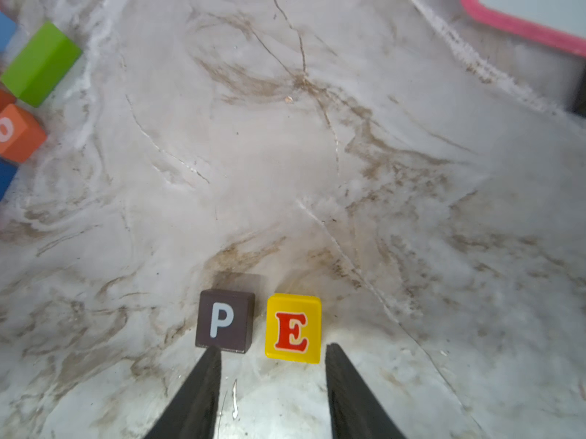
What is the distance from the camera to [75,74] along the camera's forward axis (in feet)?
0.623

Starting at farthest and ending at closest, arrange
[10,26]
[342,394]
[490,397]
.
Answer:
[10,26] → [490,397] → [342,394]

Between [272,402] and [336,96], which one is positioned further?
[336,96]

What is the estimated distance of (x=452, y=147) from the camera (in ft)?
0.512

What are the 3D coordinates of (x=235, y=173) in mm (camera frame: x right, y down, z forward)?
(-40, -29, 165)

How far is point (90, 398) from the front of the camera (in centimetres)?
15.0

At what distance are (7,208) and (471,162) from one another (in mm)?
331

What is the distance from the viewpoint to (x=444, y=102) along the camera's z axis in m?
0.161

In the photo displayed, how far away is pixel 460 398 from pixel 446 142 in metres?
0.132

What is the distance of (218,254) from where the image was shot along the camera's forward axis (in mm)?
158

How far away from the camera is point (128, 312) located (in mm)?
157

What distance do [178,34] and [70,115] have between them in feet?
0.347

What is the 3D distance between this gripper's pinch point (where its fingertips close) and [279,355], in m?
0.036

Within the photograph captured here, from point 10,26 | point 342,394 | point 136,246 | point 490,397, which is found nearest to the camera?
point 342,394

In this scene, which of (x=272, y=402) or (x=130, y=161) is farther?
(x=130, y=161)

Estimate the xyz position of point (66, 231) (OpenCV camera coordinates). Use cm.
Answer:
(-16.8, 0.8, 17.0)

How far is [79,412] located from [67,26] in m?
0.284

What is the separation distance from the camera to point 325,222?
155 mm

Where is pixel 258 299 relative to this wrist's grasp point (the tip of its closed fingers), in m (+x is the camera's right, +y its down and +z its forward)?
(-0.015, -0.004, 0.056)

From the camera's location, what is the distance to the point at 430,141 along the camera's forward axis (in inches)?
6.21

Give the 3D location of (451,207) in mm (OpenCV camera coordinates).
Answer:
(91, -7, 151)

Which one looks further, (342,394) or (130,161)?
(130,161)

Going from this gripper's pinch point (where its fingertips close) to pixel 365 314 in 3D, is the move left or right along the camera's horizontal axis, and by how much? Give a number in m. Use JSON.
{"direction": "right", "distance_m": 0.048}

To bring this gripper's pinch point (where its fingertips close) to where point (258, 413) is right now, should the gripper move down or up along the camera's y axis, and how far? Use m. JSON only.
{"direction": "down", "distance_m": 0.055}

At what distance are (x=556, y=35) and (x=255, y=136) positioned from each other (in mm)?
168

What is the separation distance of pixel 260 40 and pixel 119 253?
6.90 inches

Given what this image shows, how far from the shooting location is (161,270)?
0.523ft
